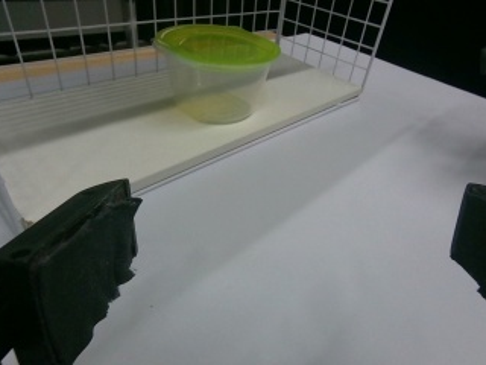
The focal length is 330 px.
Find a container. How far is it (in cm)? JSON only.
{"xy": [202, 76], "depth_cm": 26.3}
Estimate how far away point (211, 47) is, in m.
0.310
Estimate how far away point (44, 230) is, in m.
0.062
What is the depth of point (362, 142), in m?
0.343
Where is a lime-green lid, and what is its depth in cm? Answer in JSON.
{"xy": [225, 46], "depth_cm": 31.3}
